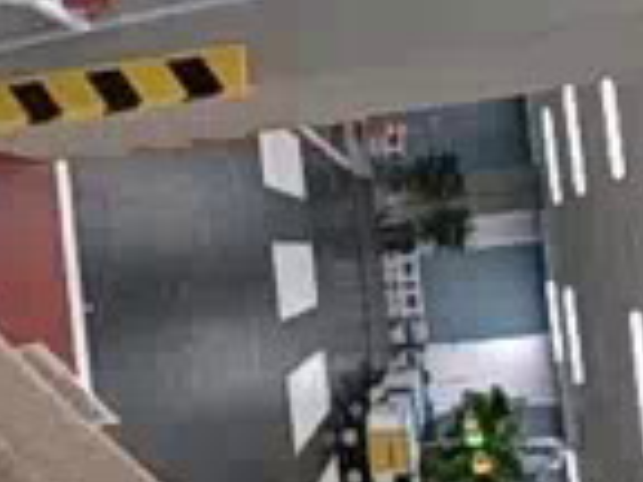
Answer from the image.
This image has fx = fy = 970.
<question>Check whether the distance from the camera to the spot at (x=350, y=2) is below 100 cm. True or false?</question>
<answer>False</answer>
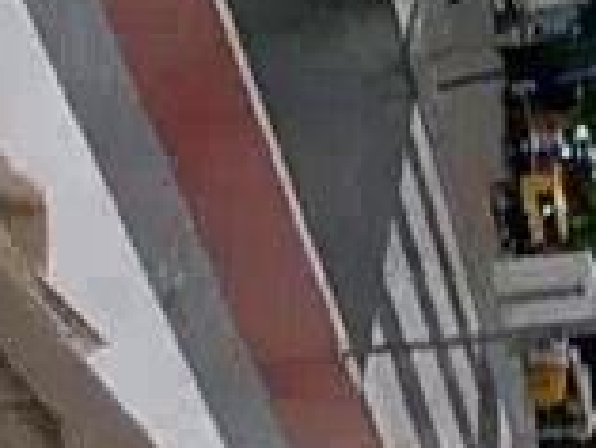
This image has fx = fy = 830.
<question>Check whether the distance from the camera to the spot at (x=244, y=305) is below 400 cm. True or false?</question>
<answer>True</answer>
